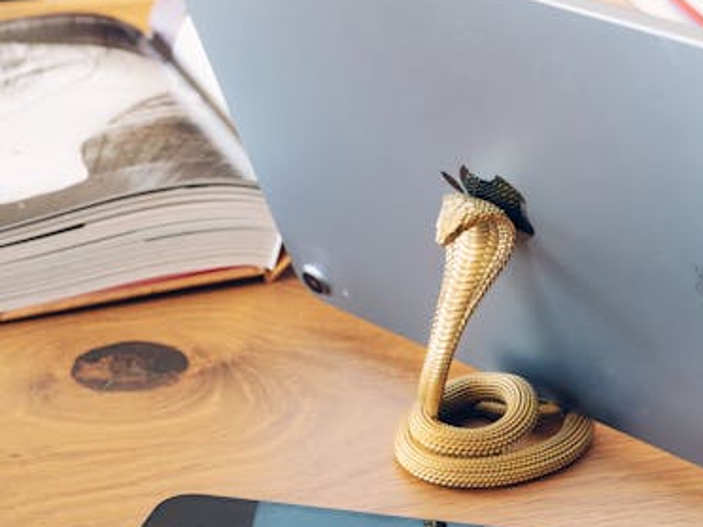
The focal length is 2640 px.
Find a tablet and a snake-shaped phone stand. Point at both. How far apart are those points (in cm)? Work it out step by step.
Tablet: at (592, 163), depth: about 78.2 cm
Snake-shaped phone stand: at (494, 399), depth: about 86.9 cm
Offset across the image: about 7.8 cm
Depth offset = 86.9 - 78.2 = 8.7 cm
Straight-line distance = sqrt(offset across the image^2 + depth offset^2) = sqrt(7.8^2 + 8.7^2) = 11.7 cm
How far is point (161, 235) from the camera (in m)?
0.955
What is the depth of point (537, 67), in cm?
77.0
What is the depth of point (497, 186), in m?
0.820
